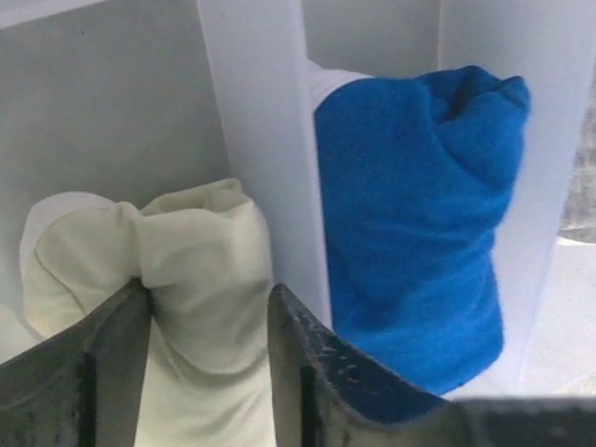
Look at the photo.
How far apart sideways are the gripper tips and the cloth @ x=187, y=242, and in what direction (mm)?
Left: 3mm

